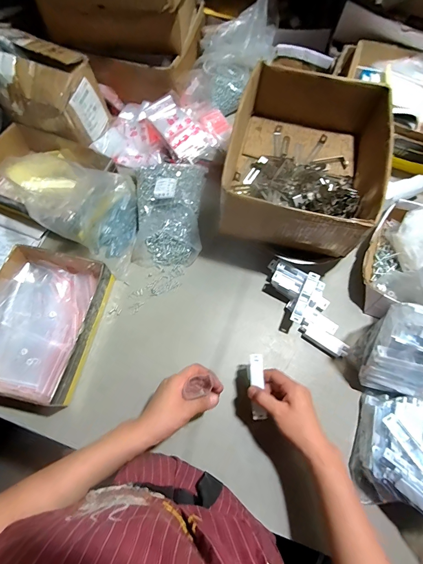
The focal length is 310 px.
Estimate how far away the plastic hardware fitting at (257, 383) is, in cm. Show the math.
Edges: (255, 353), (259, 420)
Physical size ~ 10.7 cm
Apparent size = sqrt((259 - 255)**2 + (420 - 353)**2) = 67 px
Depth = focal length * physical size / apparent size = 310 * 10.7 / 67 = 49.5 cm
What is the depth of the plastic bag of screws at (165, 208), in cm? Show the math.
Edges: (169, 163), (169, 267)
Physical size ~ 21.2 cm
Apparent size = 267 - 163 = 104 px
Depth = focal length * physical size / apparent size = 310 * 21.2 / 104 = 63.2 cm
